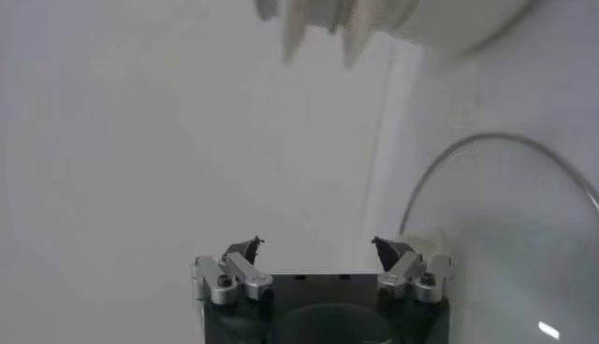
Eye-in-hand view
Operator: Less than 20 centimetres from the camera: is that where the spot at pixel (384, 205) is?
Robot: No.
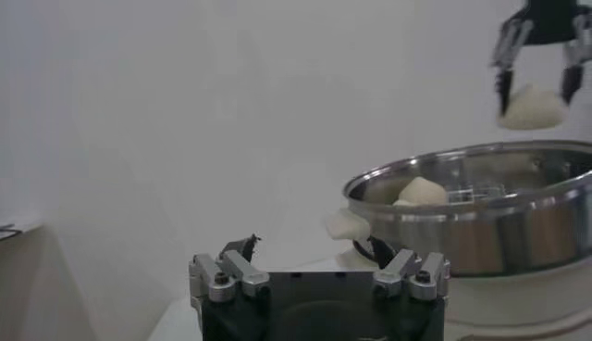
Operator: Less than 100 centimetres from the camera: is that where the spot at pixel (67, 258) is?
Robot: Yes.
